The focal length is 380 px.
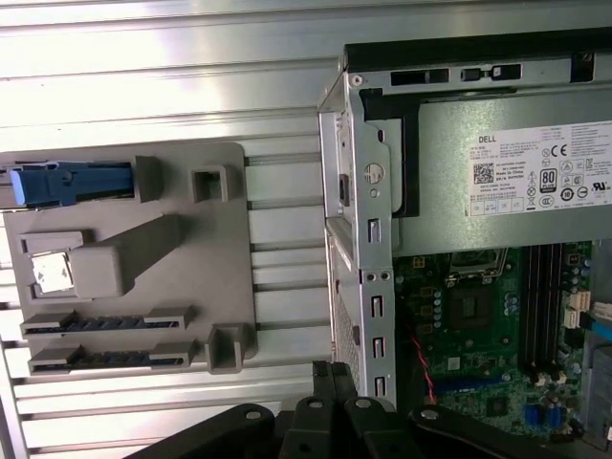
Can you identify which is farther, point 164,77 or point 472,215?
point 164,77

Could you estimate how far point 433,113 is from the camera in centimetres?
18.2

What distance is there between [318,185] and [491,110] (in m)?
0.181

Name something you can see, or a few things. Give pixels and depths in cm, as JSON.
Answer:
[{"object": "small silver square chip", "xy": [48, 273], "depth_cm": 33.3}, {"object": "grey fixture", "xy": [225, 244], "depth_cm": 34.9}]

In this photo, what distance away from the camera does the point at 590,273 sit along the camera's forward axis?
1.185 ft

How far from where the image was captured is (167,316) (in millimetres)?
337

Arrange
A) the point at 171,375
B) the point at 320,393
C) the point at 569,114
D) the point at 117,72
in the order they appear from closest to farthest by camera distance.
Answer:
the point at 320,393, the point at 569,114, the point at 117,72, the point at 171,375

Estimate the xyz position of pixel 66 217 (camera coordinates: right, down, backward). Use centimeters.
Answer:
(-21.5, -1.5, -33.5)

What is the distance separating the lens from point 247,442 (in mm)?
99

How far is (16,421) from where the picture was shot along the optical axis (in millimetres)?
382

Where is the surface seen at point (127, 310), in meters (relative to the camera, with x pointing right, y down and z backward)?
(-0.168, 0.071, -0.355)

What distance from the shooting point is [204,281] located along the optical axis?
13.94 inches

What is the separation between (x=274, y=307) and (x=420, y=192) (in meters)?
0.218

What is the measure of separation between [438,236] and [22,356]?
1.332 ft

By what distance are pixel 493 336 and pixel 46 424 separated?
1.503 feet

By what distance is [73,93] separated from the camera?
323 mm

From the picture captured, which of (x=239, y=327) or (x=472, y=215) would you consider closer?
(x=472, y=215)

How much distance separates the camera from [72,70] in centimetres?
31.9
